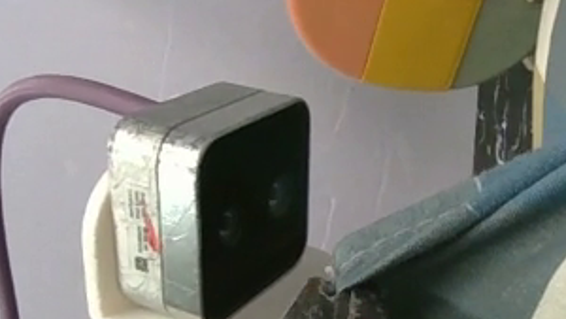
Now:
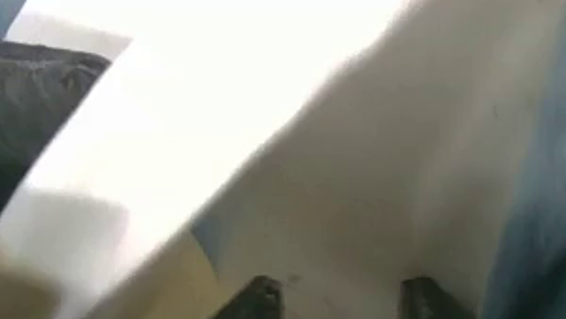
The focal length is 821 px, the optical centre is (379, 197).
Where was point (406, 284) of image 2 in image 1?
moved
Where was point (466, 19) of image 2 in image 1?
out of view
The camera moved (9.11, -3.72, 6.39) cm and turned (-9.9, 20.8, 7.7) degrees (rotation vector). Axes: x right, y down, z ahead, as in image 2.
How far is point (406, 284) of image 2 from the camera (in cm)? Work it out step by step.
In image 1: it moved, so can't triangulate
Depth: about 14.2 cm
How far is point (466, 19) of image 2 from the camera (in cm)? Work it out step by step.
In image 1: out of view, so can't triangulate
Depth: about 12.4 cm
